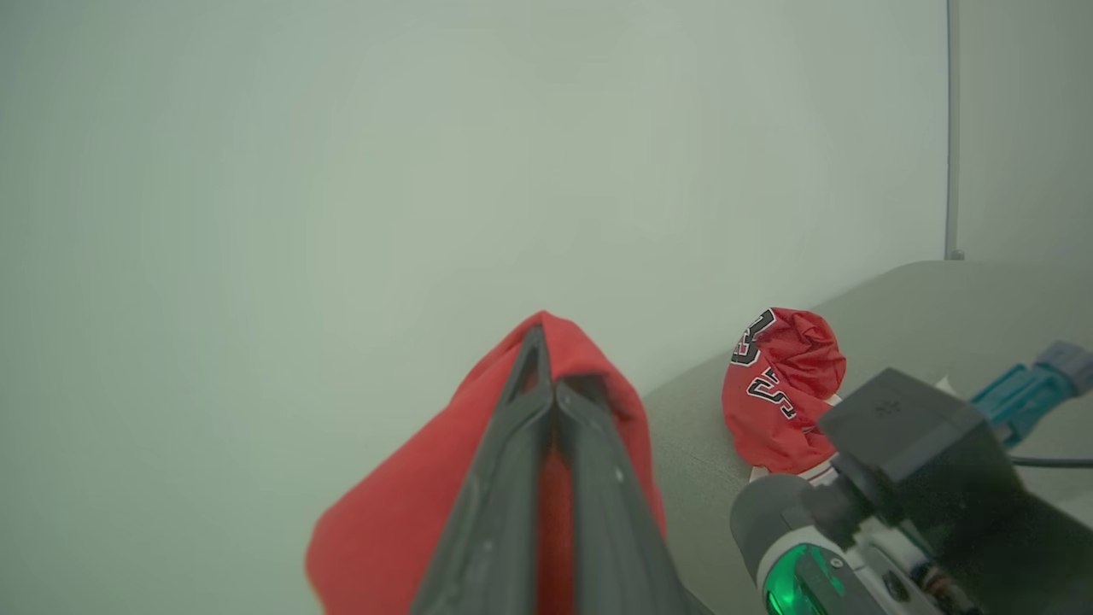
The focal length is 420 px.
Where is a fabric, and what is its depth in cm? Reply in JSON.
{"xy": [787, 364], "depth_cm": 54.0}
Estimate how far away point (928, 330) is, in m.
0.704
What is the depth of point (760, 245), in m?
0.911
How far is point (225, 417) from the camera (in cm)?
50.1
